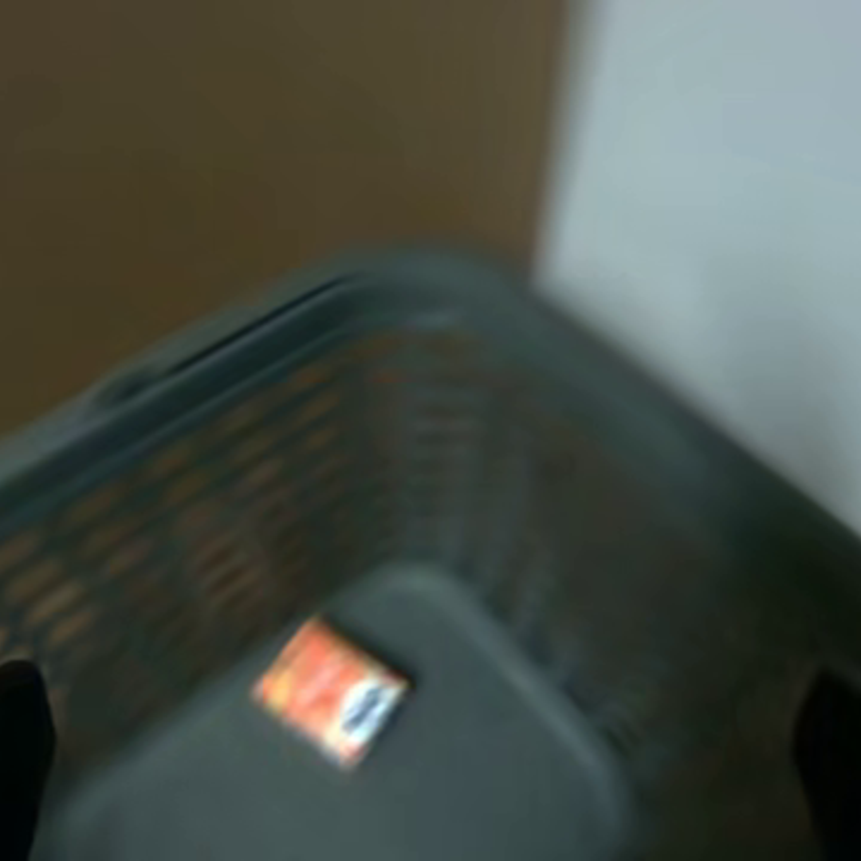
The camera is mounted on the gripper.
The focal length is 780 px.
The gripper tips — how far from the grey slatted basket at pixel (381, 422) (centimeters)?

Approximately 31.8 cm.

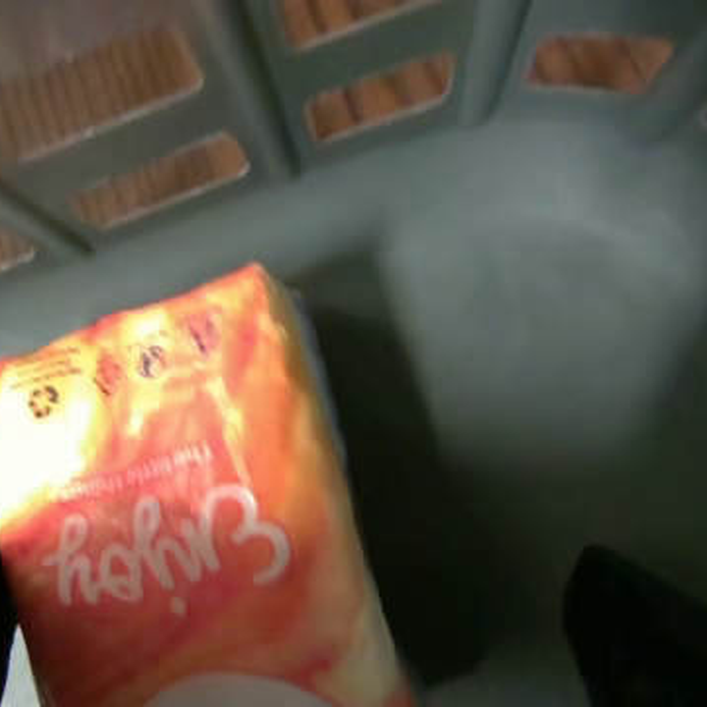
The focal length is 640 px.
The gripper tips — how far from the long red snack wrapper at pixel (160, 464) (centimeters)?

Approximately 2.9 cm.

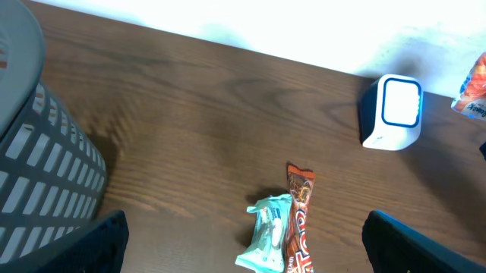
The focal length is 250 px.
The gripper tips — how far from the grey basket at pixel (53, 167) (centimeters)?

Approximately 21.9 cm.

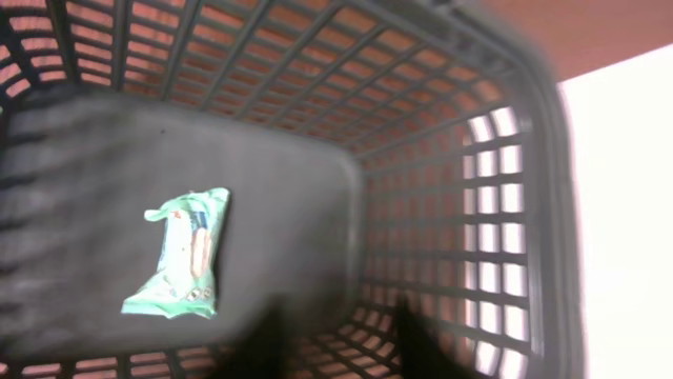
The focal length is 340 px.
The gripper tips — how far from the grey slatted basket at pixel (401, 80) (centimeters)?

Approximately 24.1 cm.

